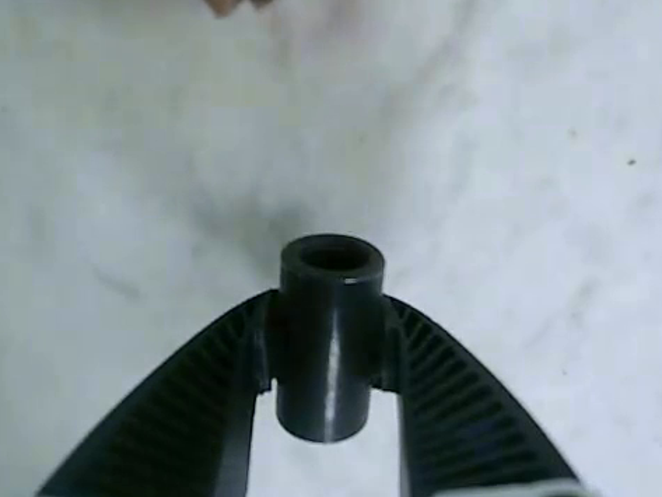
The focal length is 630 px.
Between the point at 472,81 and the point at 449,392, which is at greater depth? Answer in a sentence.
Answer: That's the point at 472,81.
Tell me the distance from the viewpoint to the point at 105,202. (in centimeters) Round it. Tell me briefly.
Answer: Looks like 14 cm.
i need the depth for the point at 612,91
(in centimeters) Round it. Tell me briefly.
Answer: Close to 12 cm.
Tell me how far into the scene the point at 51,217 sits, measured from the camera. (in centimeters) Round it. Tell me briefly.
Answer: Roughly 14 cm from the viewpoint.
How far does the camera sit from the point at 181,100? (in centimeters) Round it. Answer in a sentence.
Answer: I'd say 13 cm.
